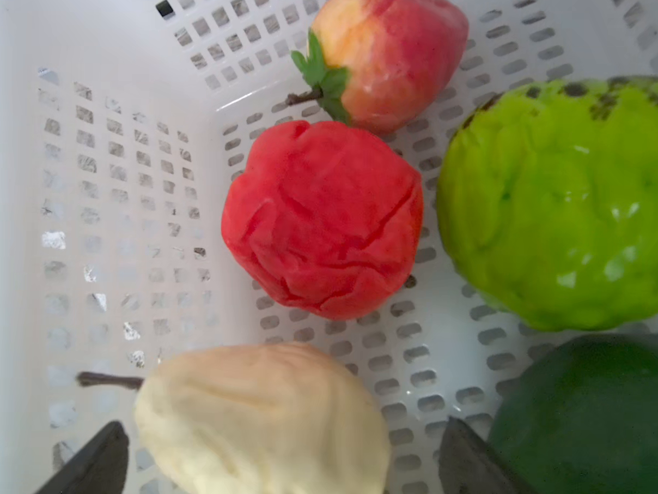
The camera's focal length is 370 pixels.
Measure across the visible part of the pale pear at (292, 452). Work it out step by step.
Physical size ≈ 6.7 cm
Edges: (148, 452), (391, 452)
Size in the image = 391 - 148 = 243 px
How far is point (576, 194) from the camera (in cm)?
9.3
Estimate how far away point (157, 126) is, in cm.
17.8
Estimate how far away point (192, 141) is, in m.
0.197
